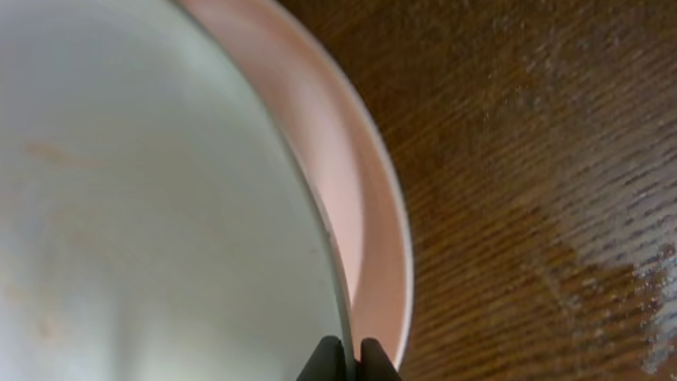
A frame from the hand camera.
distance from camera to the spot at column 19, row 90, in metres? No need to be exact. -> 0.13 metres, roughly.
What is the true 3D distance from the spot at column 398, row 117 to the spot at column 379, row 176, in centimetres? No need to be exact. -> Straight line: 2 centimetres.
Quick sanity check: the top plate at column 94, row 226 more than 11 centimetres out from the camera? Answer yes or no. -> Yes
